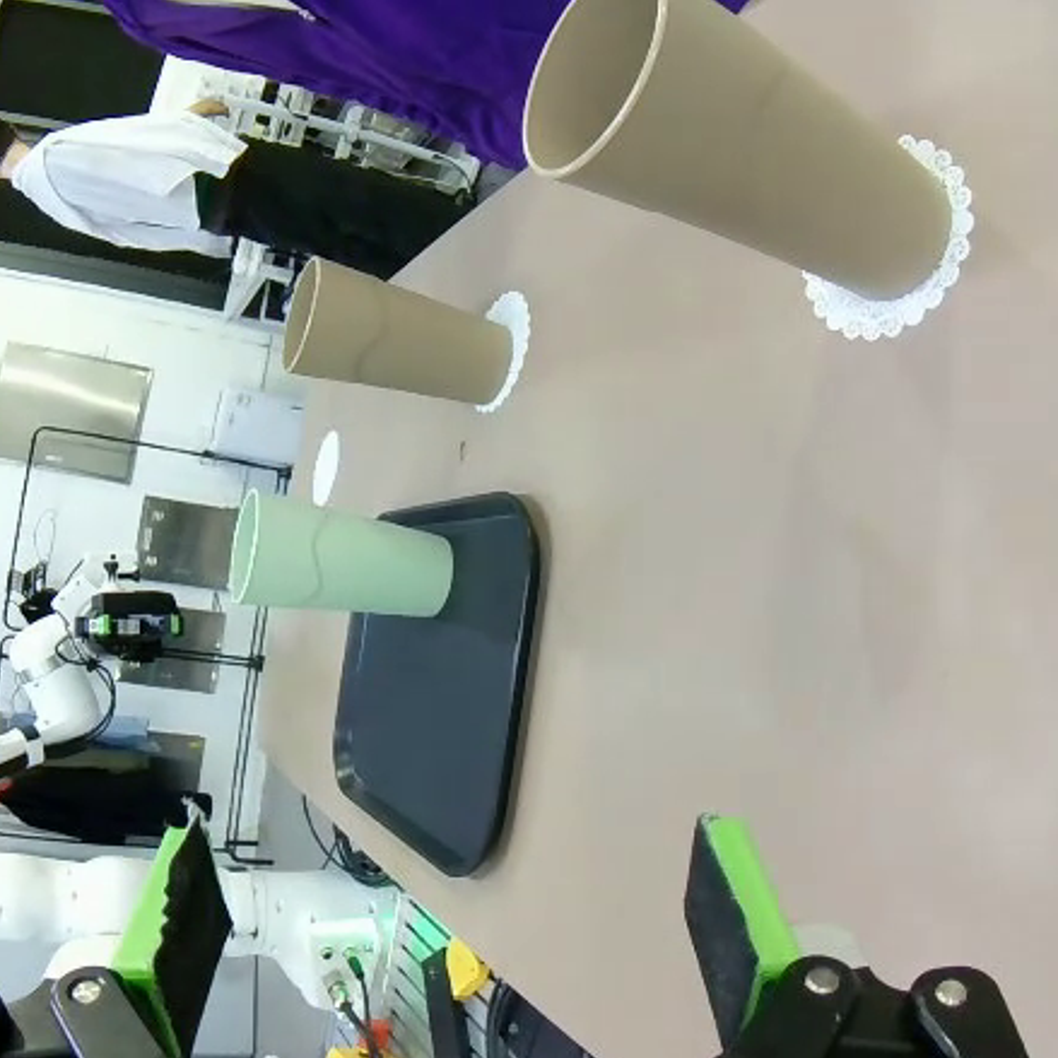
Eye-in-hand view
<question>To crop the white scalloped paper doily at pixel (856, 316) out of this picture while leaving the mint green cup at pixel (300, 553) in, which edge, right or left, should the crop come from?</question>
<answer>Right</answer>
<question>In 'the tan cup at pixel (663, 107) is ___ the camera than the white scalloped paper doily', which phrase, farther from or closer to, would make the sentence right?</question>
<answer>Closer to</answer>
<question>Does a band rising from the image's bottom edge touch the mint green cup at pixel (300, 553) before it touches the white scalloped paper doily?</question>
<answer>Yes</answer>
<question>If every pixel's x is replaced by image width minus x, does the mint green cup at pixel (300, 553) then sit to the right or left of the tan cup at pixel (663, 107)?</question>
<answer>Right</answer>
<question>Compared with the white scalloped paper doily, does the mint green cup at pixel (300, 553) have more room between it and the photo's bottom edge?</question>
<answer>No</answer>
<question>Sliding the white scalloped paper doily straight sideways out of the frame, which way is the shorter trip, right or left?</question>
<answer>Right</answer>
